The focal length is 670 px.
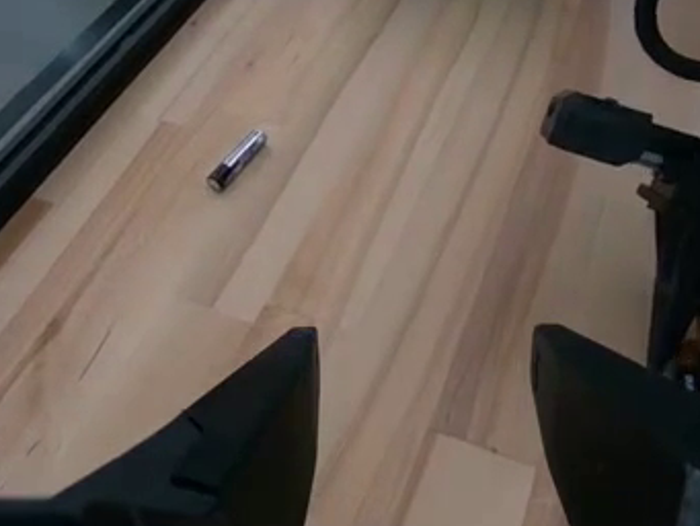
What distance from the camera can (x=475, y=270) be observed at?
323mm

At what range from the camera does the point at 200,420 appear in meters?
0.074

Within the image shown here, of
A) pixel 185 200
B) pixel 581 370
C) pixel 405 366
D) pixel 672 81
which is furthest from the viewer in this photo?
pixel 672 81

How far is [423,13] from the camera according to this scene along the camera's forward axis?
1.443 ft

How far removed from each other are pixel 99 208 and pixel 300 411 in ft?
0.998

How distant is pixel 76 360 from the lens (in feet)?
1.009

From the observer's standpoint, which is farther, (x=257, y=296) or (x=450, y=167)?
(x=450, y=167)

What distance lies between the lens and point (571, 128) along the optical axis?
23.7cm

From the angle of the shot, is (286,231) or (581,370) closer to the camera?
(581,370)

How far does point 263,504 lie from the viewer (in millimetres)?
72

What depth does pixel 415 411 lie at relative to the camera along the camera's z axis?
11.18 inches

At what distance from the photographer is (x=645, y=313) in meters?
0.304

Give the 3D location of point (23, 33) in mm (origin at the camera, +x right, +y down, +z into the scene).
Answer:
(-903, -633, 1814)

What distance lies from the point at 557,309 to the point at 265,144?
0.603ft

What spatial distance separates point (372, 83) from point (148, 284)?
18.1 cm

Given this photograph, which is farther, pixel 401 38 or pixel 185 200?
pixel 401 38

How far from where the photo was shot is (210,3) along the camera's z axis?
0.461 m

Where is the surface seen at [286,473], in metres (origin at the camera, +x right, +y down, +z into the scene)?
(-0.008, 0.026, 0.082)

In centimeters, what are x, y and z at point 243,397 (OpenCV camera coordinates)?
(-1.3, 1.6, 7.9)

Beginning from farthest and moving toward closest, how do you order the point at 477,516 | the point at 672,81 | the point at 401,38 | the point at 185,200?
the point at 401,38
the point at 672,81
the point at 185,200
the point at 477,516

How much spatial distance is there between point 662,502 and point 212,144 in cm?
34.5

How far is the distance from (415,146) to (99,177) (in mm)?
178

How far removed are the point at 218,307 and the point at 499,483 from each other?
0.149 metres
